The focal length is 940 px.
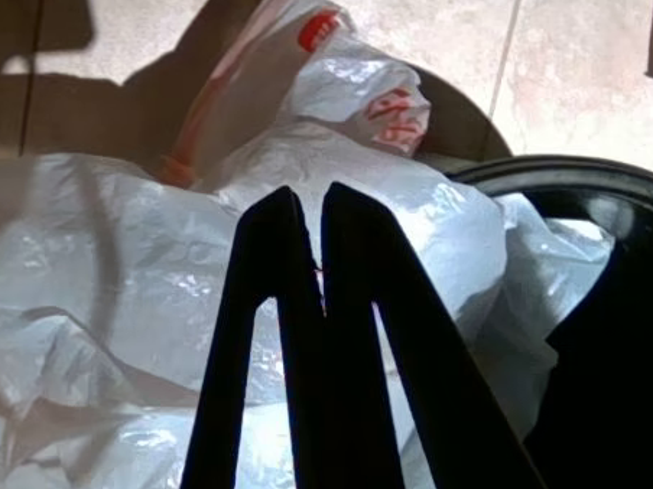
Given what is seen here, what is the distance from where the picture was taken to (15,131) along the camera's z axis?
1.885ft

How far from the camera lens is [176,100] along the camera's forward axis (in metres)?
0.59

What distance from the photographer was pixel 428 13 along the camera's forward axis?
2.024 ft

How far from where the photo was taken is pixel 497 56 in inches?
24.95

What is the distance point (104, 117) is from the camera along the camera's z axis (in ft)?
1.91

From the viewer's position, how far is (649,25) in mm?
652

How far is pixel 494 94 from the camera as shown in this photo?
2.096ft

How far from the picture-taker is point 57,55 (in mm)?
570

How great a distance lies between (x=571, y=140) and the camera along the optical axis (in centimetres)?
66.0
